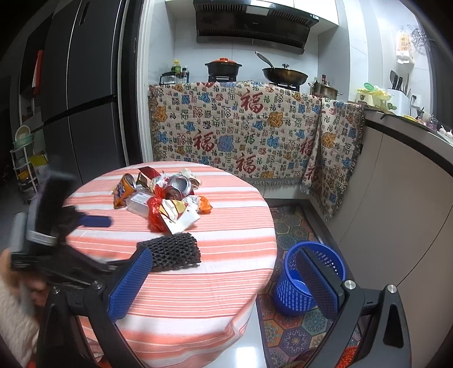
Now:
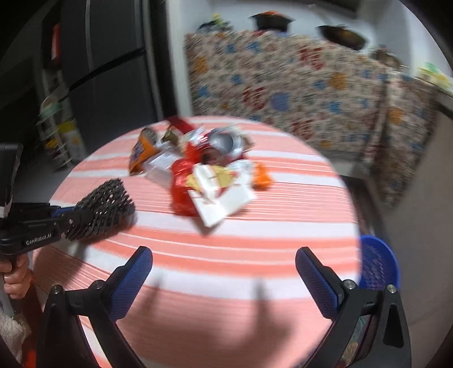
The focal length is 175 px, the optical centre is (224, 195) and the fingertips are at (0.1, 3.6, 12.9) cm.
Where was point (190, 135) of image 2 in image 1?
[156, 179]
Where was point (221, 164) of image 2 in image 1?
[178, 199]
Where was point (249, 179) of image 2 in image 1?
[196, 207]
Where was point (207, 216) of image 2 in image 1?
[172, 230]
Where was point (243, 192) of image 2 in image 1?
[192, 215]
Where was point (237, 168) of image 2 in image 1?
[188, 201]
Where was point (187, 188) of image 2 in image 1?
[159, 213]
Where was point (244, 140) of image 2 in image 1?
[193, 182]
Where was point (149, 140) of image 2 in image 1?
[129, 184]
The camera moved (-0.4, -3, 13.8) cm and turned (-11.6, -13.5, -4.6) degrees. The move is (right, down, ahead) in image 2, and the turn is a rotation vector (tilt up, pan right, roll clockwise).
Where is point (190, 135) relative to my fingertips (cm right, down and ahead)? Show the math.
Match in image 1: (156, 179)
Lens distortion: too large to triangulate
Depth ≈ 28.6 cm
Right of the camera ≈ -5.9 cm
Down from the camera ≈ -10.4 cm
From the fingertips = (right, down, depth) − fingertips = (-5.9, -10.4, 28.6) − (0.1, 3.6, 12.9) = (-6.0, -14.0, 15.7) cm
Is that point where the fingertips would close? no
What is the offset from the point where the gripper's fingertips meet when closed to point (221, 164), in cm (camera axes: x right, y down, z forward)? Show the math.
Match in image 1: (178, 199)
Lens distortion: small
Without the rotation = (178, 199) rotated by (11.6, 13.5, 4.6) degrees = (221, 162)
Disparity in y = 162 − 164 = -2 px, too small to triangulate
Depth ≈ 24.8 cm
Right of the camera = (x − centre x) × depth / focal length = (221 − 224) × 24.8 / 175 = -0.4 cm
Down from the camera = (y − centre y) × depth / focal length = (164 − 195) × 24.8 / 175 = -4.4 cm
From the fingertips = (right, down, depth) − fingertips = (-0.4, -4.4, 24.8) − (0.1, 3.6, 12.9) = (-0.5, -8.0, 11.9) cm
Is that point where the fingertips would close? no
